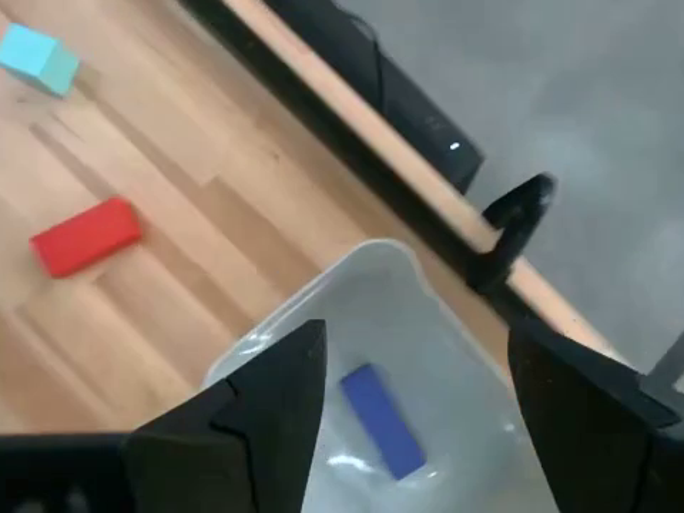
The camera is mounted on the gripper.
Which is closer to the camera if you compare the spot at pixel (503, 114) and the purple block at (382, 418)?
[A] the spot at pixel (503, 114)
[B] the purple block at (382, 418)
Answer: [B] the purple block at (382, 418)
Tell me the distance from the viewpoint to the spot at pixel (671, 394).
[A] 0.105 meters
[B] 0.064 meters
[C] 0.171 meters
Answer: [B] 0.064 meters
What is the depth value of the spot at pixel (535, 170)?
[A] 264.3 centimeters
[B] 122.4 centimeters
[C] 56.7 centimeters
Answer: [B] 122.4 centimeters
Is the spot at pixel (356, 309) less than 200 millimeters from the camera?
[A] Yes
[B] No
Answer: [B] No
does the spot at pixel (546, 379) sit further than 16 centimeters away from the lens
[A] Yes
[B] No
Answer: [B] No
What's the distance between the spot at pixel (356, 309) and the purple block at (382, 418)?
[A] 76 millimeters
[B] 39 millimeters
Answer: [A] 76 millimeters
